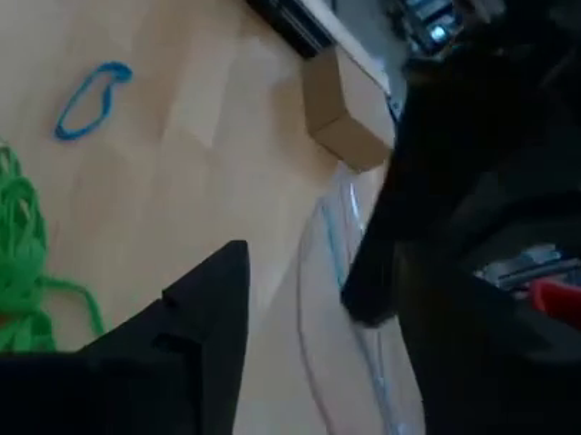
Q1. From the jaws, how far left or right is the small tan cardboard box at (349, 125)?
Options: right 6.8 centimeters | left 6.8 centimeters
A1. right 6.8 centimeters

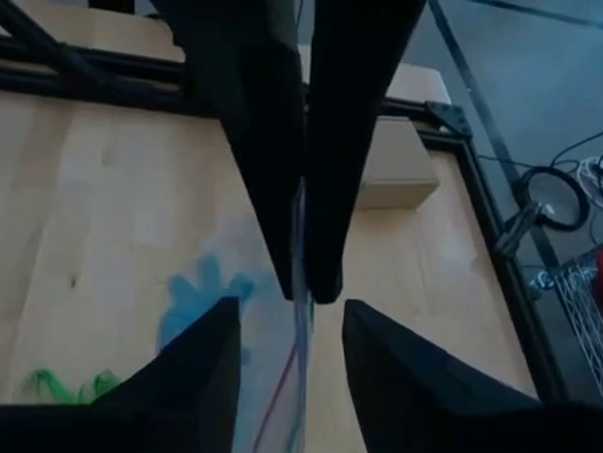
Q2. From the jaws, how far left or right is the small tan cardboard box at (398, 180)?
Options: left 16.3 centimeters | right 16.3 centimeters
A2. right 16.3 centimeters

